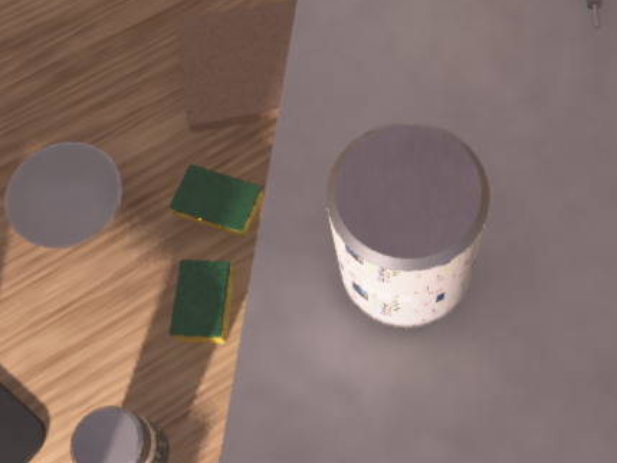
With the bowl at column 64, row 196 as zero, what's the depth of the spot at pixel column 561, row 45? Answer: -0.566 m
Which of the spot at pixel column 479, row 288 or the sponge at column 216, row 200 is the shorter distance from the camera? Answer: the spot at pixel column 479, row 288
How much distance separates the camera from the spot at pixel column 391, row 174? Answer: 0.360 m
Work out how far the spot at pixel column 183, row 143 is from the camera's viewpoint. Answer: 1.083 m
